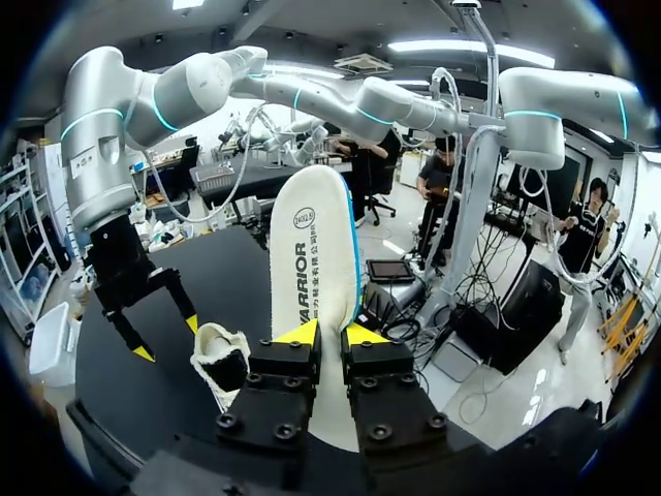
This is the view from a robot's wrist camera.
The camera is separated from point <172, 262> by 0.56 meters.
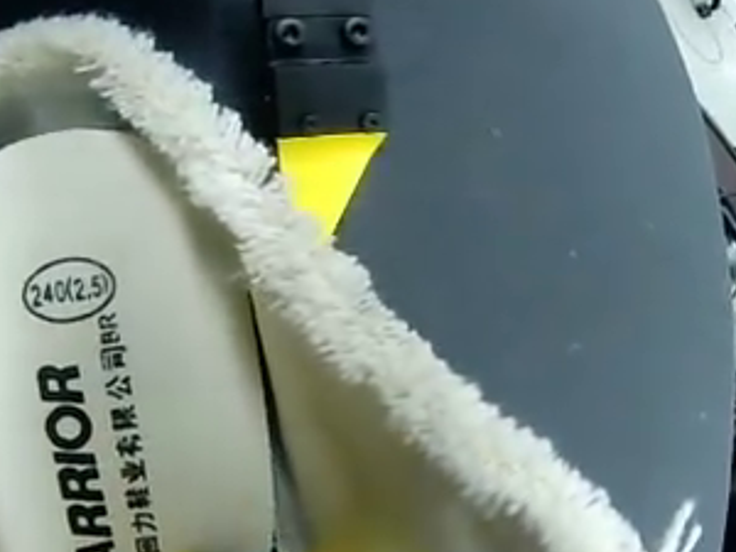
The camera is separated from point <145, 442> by 0.08 meters.
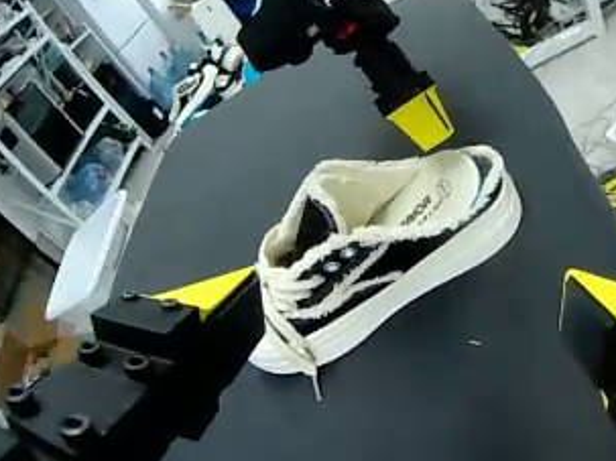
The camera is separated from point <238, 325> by 0.11 meters.
